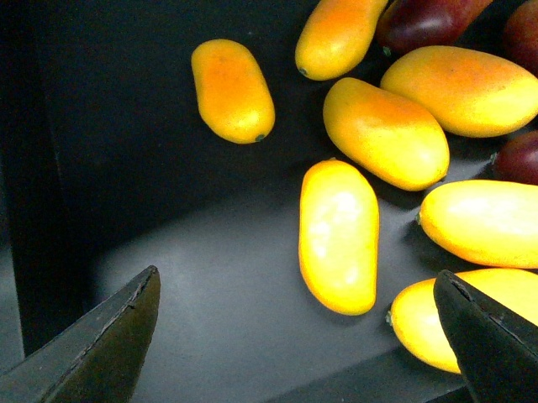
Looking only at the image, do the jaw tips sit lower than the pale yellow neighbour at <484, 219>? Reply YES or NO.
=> YES.
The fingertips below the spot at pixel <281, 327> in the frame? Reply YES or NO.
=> NO.
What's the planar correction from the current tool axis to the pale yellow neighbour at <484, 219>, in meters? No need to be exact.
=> 0.14 right; 0.05 down
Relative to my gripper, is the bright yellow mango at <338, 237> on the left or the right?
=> right
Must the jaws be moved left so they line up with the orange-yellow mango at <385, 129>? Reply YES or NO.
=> NO.
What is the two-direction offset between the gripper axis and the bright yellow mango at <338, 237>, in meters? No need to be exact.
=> 0.04 right; 0.07 down
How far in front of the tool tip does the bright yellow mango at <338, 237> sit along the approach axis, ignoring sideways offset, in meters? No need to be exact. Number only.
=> 0.12
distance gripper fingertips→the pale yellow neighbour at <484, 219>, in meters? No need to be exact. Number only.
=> 0.18
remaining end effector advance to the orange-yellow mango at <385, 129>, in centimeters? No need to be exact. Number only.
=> 18
